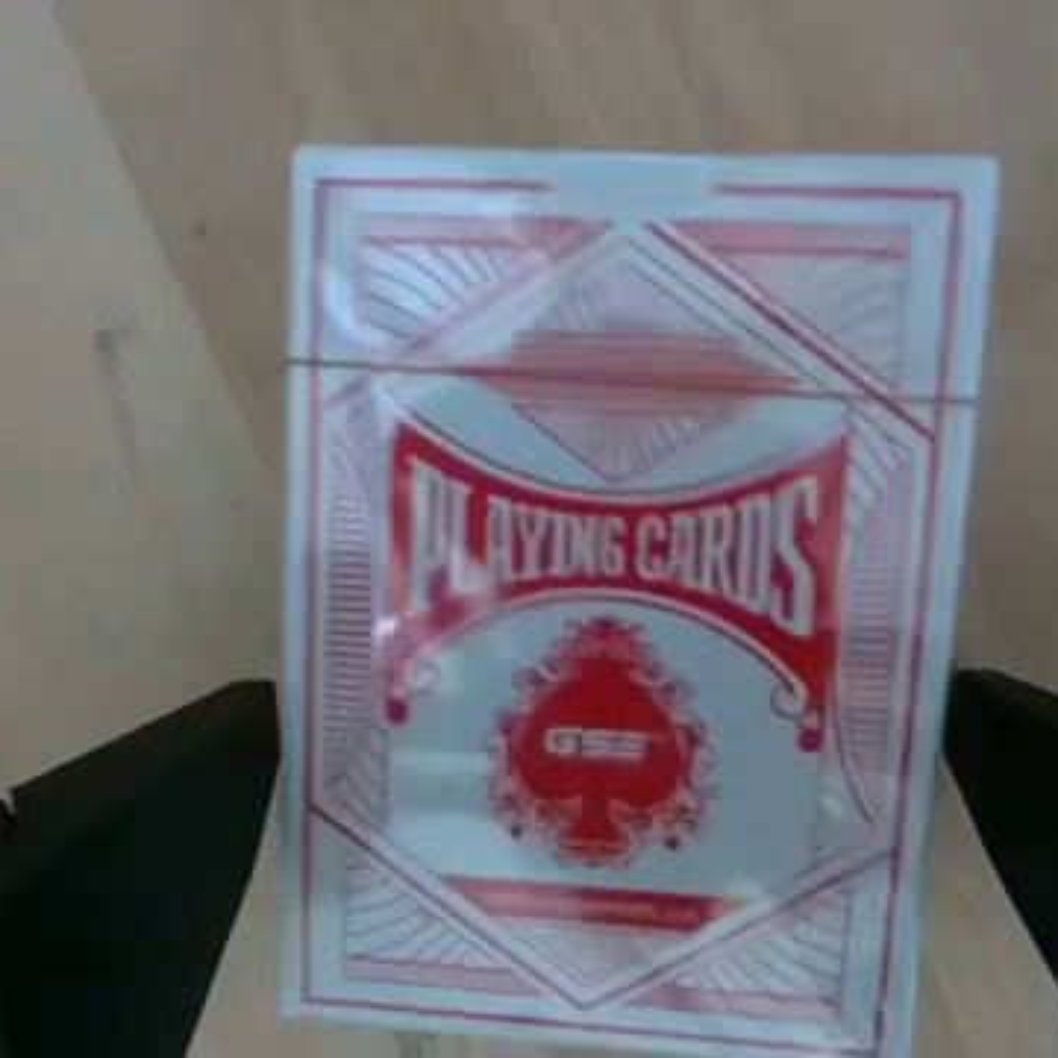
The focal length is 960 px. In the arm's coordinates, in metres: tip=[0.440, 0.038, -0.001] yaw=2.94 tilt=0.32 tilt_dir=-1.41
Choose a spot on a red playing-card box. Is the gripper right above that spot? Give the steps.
Red playing-card box: at (633, 589)
Spot straight below the gripper: (607, 705)
Gap right in the image ~ 0.003 m
Gap up in the image ~ 0.015 m
Image right, in the arm's axes = (cos(yaw), sin(yaw)) = (cos(2.94), sin(2.94)) = (-0.980, 0.200)
Image up, in the arm's axes = (-sin(yaw), cos(yaw)) = (-0.200, -0.980)
Move = gap right * image right + gap up * image up = 0.003 * (-0.980, 0.200) + 0.015 * (-0.200, -0.980) = (-0.006, -0.014) m
Target = tip + move = (0.440, 0.038) + (-0.006, -0.014) = (0.434, 0.024) m
Length of the move = sqrt((-0.006)**2 + (-0.014)**2) = 0.015 m
Lined up (within 0.02 m)? 0.015 < 0.02, so yes
